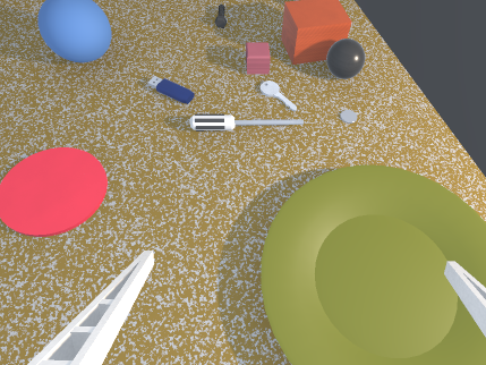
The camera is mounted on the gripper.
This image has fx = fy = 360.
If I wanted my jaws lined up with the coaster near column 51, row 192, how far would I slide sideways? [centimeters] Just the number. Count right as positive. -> -20.4
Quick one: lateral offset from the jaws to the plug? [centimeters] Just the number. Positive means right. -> -11.9
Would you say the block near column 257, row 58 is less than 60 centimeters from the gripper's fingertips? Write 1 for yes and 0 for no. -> 1
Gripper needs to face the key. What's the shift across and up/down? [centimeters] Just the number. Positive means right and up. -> -1.2, +1.5
